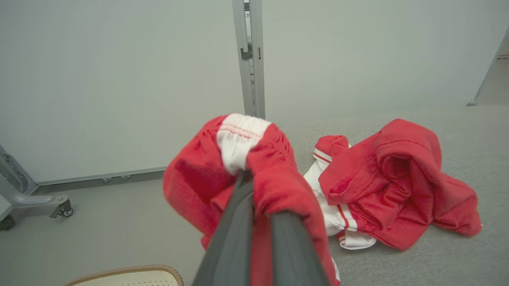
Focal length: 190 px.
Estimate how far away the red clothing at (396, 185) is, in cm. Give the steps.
True span ≈ 14.1 cm
Endpoints: (385, 126), (409, 246)
Span in the image = √((409 − 385)² + (246 − 126)²) = 122 px
Distance = focal length × true span / span in the image = 190 × 14.1 / 122 = 22.0 cm
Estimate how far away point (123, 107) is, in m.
0.70
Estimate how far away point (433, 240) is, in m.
0.21
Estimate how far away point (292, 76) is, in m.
0.71
